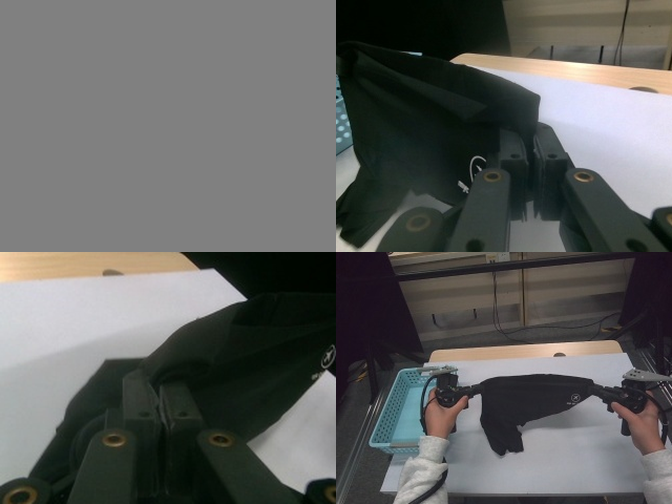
Operator: Need depth of the point at (x=304, y=479) from the camera. Tell me briefly.
Robot: Roughly 14.0 in from the viewpoint.
Operator: What's the depth of the point at (x=169, y=268) in this frame? Tell me briefly.
Robot: About 23.2 in.
Operator: What's the distance to the point at (x=179, y=467) from the camera position? Tell me briefly.
Robot: I'd say 3.1 in.
Operator: the point at (x=60, y=423) or the point at (x=127, y=409) nearer to camera
Tell me briefly.
Robot: Pretty sure it's the point at (x=127, y=409).
Operator: Camera-to-point at (x=19, y=348) range? Tell me briefly.
Robot: Maybe 10.6 in.
Operator: distance from camera to the point at (x=15, y=344)? Tell me briefly.
Robot: The point at (x=15, y=344) sits about 10.7 in away.
Operator: What distance is there between the point at (x=169, y=268) and the point at (x=15, y=344)? Tell me briefly.
Robot: About 15.7 in apart.
